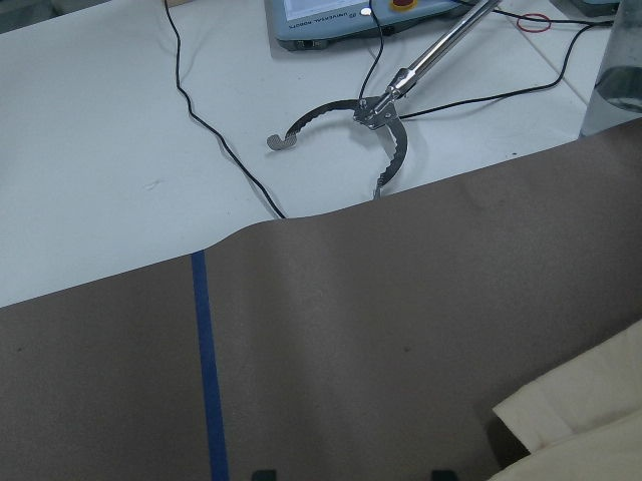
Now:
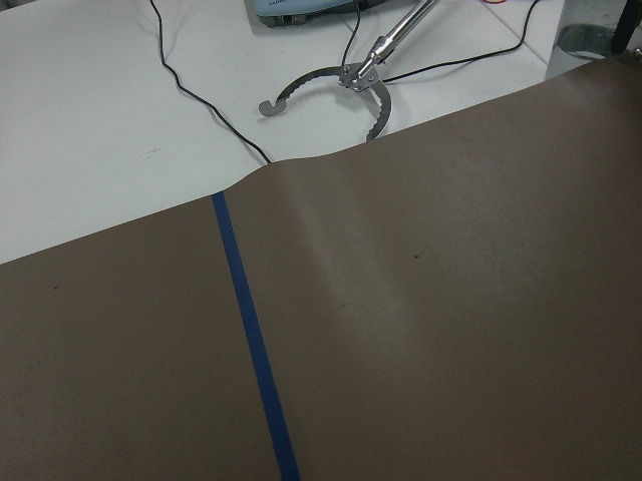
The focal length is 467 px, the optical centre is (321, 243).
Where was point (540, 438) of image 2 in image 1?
out of view
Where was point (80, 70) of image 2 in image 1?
[96, 90]
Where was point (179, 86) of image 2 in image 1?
[190, 113]
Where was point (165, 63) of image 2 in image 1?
[179, 86]
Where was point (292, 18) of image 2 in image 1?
[313, 43]
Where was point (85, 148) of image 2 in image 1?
[90, 175]
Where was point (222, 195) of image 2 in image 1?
[202, 255]
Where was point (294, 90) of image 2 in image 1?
[306, 124]
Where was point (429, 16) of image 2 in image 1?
[460, 44]
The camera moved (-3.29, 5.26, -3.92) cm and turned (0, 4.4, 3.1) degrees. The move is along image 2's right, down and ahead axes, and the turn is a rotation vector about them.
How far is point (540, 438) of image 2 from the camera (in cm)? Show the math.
In image 1: out of view, so can't triangulate
Estimated depth ≈ 24.9 cm
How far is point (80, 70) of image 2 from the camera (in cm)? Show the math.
In image 1: (96, 90)
Lens distortion: small
Without the rotation = (96, 90) rotated by (0, -4.4, -3.1) degrees = (42, 97)
Shift in x = 42 - 80 = -38 px
Pixels from centre = 42 - 321 = -279 px
Depth = (focal length * move right - pixels from centre * move ahead) / shift = (467 * (-3.29) - (-279) * (-3.92)) / (-38) = (-1536.43 - 1093.68) / (-38) = -2630.11 / (-38) = 69.2 cm
